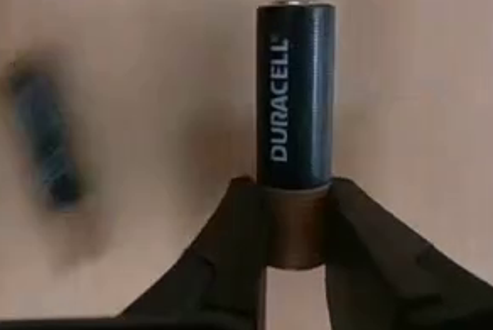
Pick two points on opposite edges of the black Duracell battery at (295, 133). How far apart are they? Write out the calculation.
Real span ~ 1.3 cm
Edge pixels: (257, 133), (331, 133)
Span in pixels = 331 - 257 = 74 px
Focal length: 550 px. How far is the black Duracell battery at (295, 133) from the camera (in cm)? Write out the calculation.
Depth = focal length * real span / span in pixels = 550 * 1.3 / 74 = 9.7 cm
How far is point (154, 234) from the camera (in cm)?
12.4
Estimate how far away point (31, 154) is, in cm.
11.9
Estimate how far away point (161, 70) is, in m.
0.118
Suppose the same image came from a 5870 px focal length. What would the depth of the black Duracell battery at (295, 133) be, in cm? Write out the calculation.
Depth = focal length * real span / span in pixels = 5870 * 1.3 / 74 = 103.1 cm
